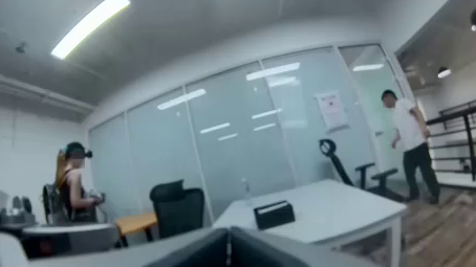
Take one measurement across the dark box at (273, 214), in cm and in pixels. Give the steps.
True size ≈ 20.4 cm
Endpoints: (254, 220), (293, 209)
Apparent size = √((293 - 254)² + (220 - 209)²) = 41 px
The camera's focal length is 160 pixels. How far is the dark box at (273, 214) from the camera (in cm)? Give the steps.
Distance = focal length × true size / apparent size = 160 × 20.4 / 41 = 79.6 cm
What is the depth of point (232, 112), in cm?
192.5
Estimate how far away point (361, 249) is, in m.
0.523
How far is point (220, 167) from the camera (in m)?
1.913
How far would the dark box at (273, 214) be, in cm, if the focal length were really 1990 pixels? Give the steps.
Distance = focal length × true size / apparent size = 1990 × 20.4 / 41 = 990.1 cm
